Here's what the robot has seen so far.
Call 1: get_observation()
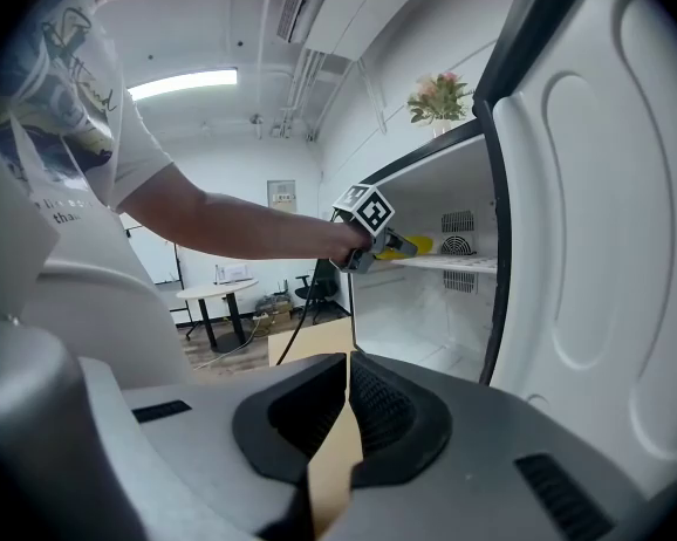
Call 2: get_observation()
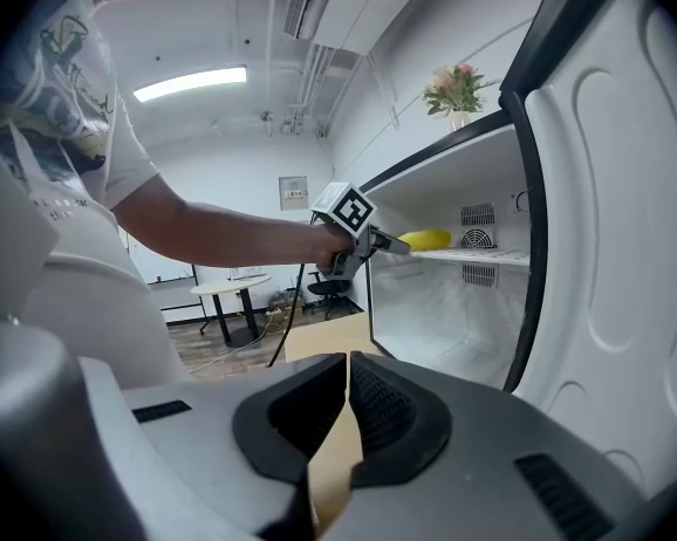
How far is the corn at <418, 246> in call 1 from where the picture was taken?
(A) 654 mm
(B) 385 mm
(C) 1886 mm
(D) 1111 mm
(B) 385 mm
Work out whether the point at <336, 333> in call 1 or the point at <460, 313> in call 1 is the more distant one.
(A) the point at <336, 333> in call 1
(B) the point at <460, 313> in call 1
(A) the point at <336, 333> in call 1
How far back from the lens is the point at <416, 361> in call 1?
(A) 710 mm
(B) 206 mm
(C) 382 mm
(C) 382 mm
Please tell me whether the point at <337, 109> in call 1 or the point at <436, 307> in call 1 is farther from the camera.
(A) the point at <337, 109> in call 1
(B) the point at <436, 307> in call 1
(A) the point at <337, 109> in call 1
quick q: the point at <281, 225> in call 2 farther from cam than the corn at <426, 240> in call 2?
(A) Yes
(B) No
(B) No
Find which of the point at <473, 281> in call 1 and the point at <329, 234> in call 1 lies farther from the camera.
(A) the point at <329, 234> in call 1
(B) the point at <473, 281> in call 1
(B) the point at <473, 281> in call 1
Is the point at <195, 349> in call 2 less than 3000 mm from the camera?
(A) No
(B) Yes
(B) Yes
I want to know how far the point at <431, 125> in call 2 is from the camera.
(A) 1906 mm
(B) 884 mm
(B) 884 mm
